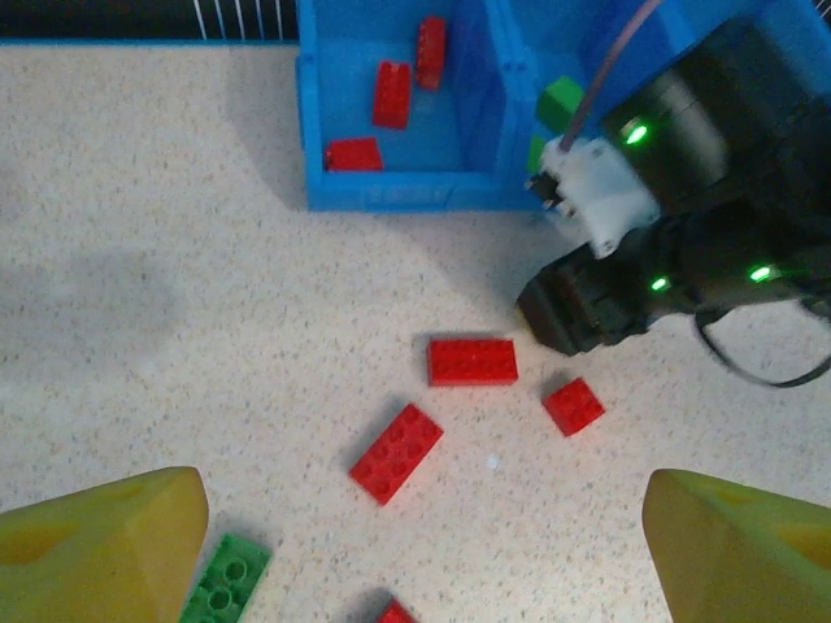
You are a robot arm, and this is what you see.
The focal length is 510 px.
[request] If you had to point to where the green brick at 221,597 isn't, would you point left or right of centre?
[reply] Right.
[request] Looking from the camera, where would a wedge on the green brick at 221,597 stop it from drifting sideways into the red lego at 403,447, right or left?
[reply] Right.
